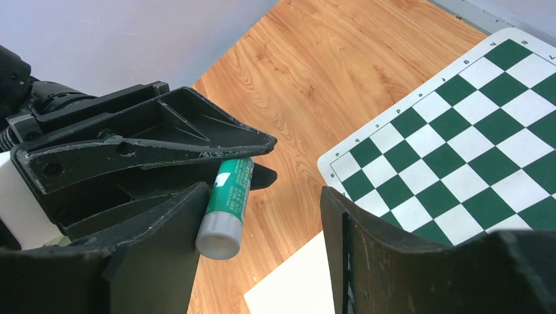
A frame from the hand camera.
> how far in front of the tool tip is the chessboard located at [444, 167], along the approach
Reply in plain English.
Estimated 14.1 centimetres.
> For the green-and-white glue stick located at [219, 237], what's the left/right correction for the gripper? Reply in plain English.
Approximately 1.8 centimetres left.
